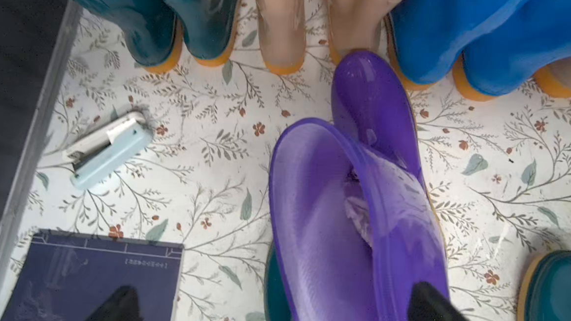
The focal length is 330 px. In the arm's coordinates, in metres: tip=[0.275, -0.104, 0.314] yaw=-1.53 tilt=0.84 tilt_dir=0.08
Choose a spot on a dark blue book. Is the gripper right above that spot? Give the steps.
Dark blue book: pixel (76, 269)
Going straight down, the gripper lands at: (283, 261)
Gap right in the picture ≈ -0.233 m
Gap up in the picture ≈ -0.006 m
Picture right, in the arm's axes = (cos(yaw), sin(yaw)) = (cos(-1.53), sin(-1.53)) = (0.041, -0.999)
Picture up, in the arm's axes = (-sin(yaw), cos(yaw)) = (0.999, 0.041)
Move = gap right × picture right + gap up × picture up = -0.233 × (0.041, -0.999) + (-0.006) × (0.999, 0.041) = (-0.016, 0.233) m
New position = tip + move = (0.275, -0.104) + (-0.016, 0.233) = (0.259, 0.129) m
Length of the move = √((-0.016)² + 0.233²) = 0.234 m
Lined up (within 0.02 m)? 0.234 ≥ 0.02, so no
